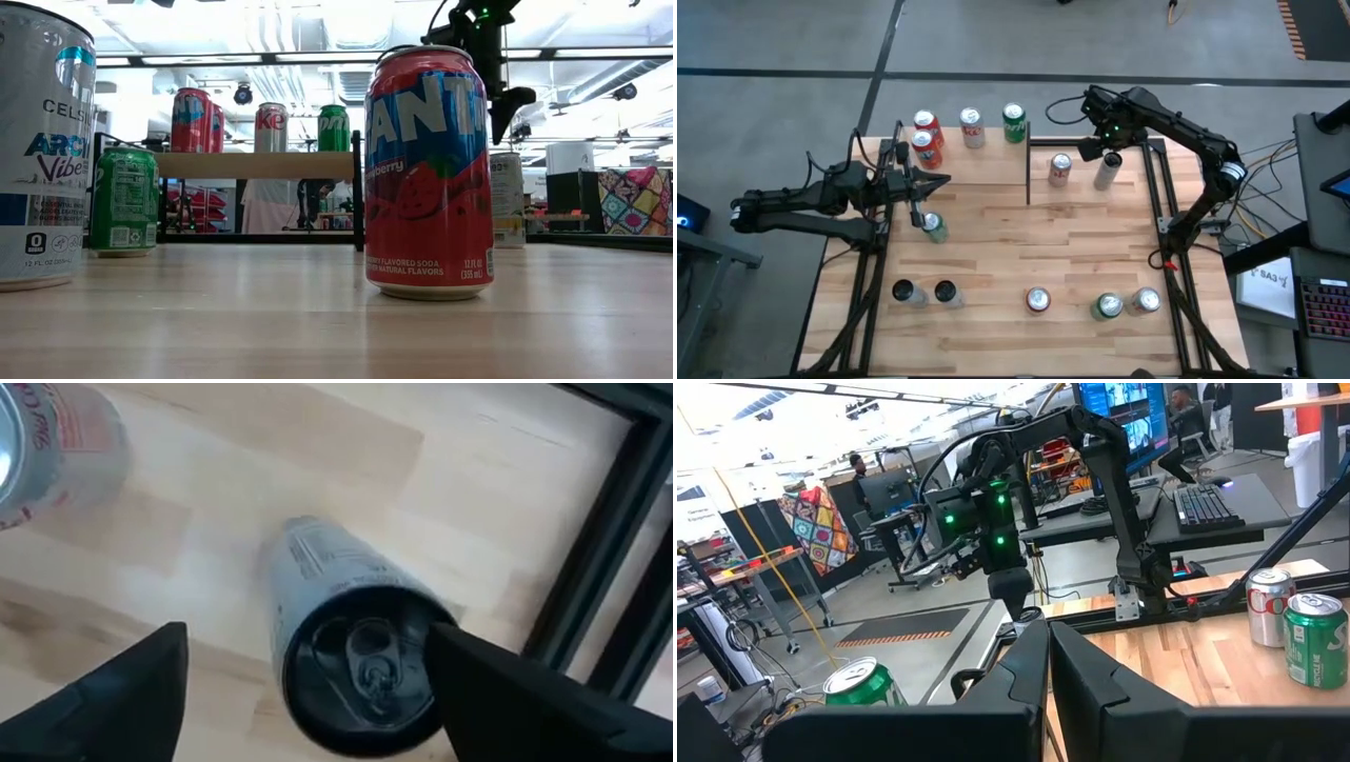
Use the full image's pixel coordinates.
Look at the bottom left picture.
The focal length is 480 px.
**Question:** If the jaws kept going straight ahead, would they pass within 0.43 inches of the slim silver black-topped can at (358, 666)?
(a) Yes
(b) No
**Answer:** (b)

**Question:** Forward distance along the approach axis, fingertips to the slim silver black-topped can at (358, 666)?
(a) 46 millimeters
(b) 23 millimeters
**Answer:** (b)

